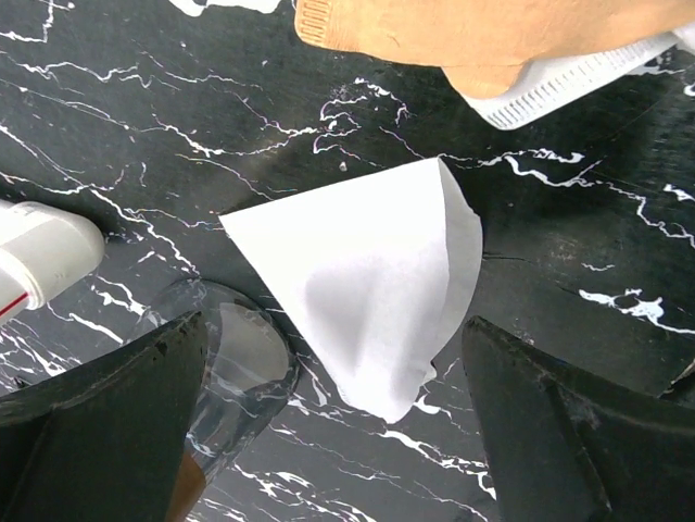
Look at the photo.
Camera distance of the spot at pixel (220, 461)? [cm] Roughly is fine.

20 centimetres

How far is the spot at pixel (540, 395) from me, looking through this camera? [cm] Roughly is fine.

9 centimetres

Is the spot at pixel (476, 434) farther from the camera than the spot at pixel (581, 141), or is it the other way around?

the spot at pixel (476, 434)

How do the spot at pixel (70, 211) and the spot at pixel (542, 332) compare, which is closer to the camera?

the spot at pixel (542, 332)

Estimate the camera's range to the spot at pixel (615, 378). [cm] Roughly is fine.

18 centimetres

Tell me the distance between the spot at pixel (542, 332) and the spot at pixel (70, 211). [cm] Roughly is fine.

24 centimetres

